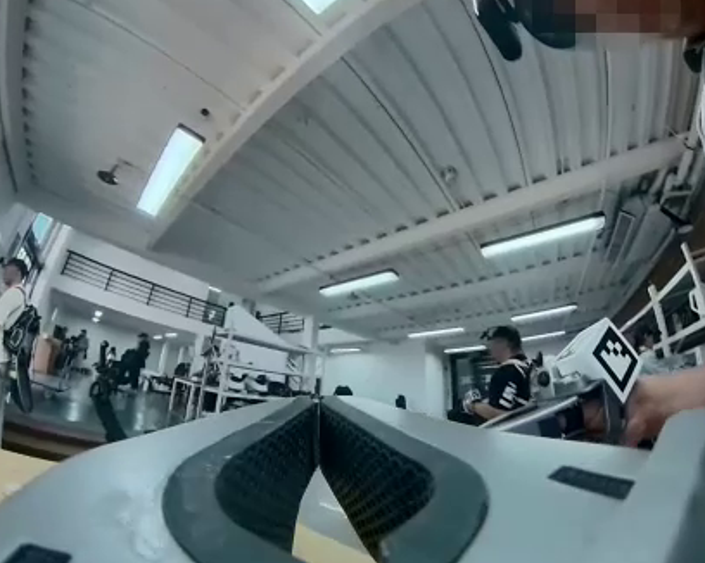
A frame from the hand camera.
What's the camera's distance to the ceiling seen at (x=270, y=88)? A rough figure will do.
about 52 in
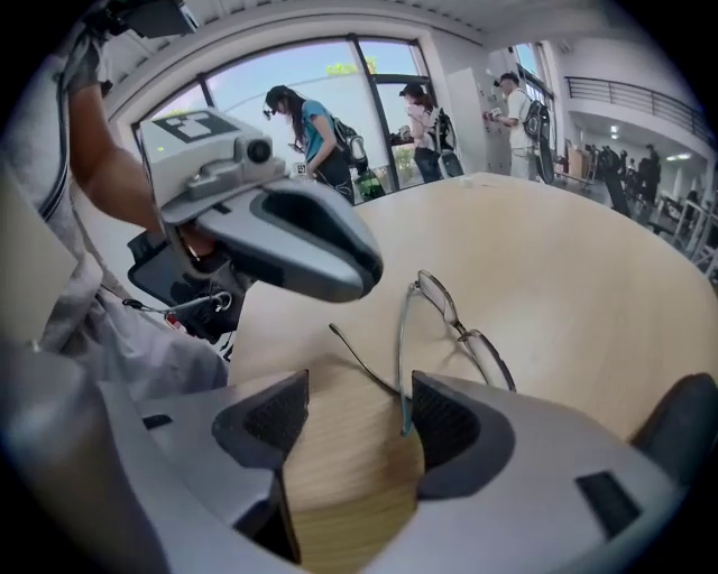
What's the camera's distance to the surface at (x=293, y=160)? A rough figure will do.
about 63 in
